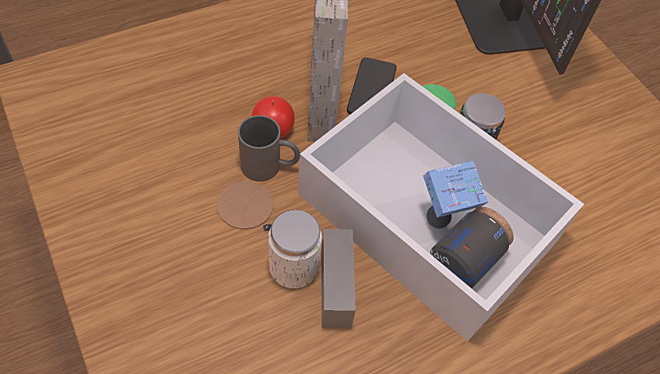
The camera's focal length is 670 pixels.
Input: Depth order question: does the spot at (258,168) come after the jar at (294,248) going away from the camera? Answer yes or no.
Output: Yes
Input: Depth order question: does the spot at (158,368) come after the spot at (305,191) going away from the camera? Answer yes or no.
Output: No
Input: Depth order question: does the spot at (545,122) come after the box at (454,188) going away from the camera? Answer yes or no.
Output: Yes
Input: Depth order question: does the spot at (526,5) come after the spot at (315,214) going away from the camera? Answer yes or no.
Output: Yes
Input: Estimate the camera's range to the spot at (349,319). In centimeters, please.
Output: ~102.7 centimetres
